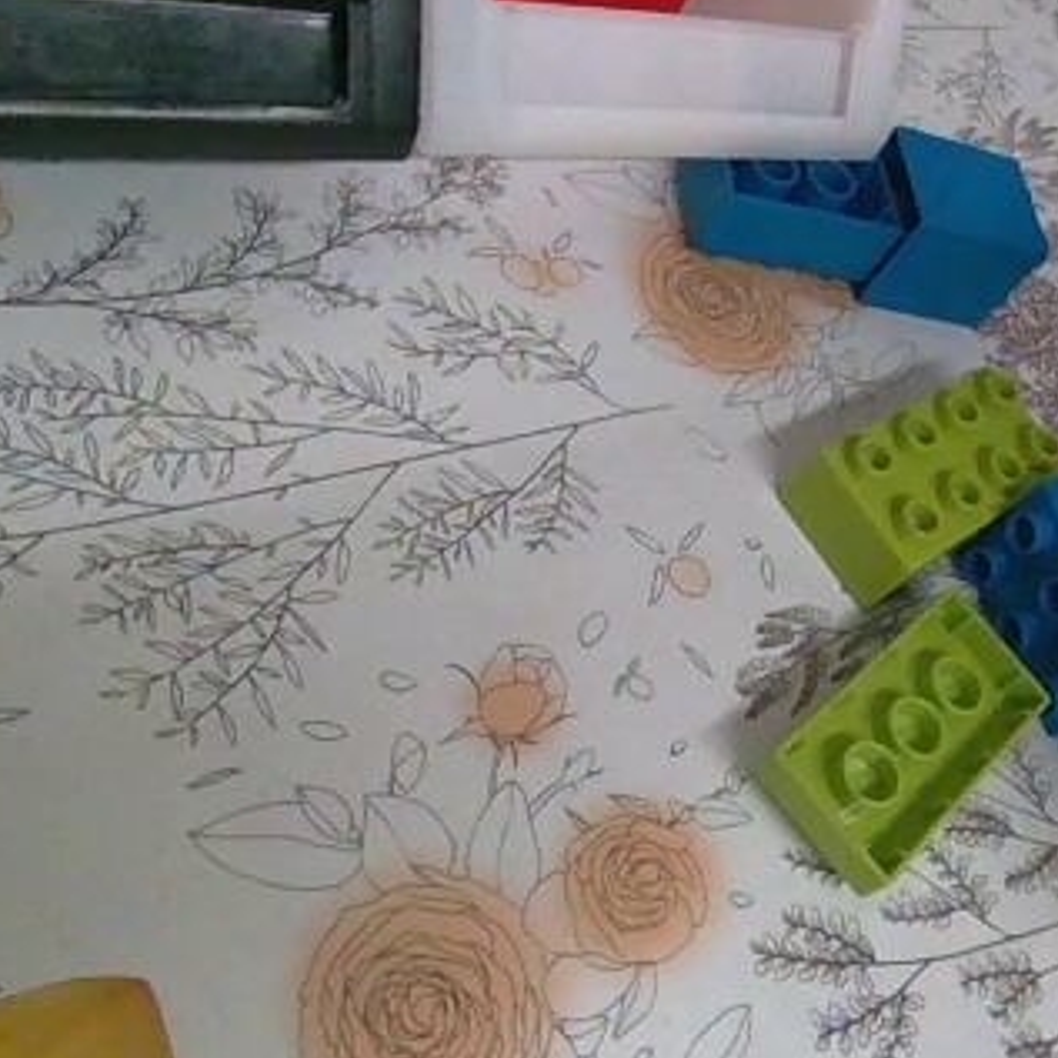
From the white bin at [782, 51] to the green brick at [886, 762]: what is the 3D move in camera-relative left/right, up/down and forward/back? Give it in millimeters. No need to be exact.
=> right: 18, then down: 152, then back: 41
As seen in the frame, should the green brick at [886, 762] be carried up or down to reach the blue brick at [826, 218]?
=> up
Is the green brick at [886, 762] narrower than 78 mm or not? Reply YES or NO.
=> YES.
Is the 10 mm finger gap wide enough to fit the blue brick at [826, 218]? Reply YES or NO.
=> NO.
